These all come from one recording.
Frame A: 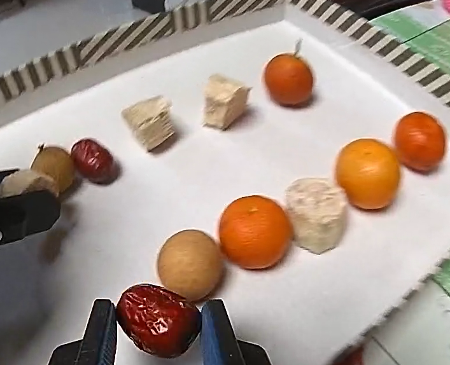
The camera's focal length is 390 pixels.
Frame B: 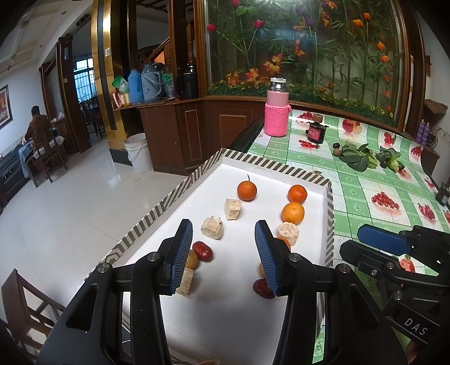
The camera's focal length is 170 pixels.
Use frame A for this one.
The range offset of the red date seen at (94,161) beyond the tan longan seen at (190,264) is 4.6 centimetres.
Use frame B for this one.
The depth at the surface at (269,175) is 32.3 centimetres.
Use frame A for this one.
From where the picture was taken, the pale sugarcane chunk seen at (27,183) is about 15.4 centimetres away.
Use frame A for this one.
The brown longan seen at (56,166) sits 18.0 centimetres from the camera.
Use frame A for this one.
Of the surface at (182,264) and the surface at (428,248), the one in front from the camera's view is the surface at (182,264).
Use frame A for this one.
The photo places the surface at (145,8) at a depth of 216.6 centimetres.
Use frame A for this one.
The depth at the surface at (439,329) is 14.9 centimetres.
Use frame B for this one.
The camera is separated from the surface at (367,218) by 23.5 centimetres.
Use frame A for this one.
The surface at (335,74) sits 26.5 centimetres from the camera.
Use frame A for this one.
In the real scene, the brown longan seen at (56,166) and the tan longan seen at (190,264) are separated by 8.8 centimetres, point to point.
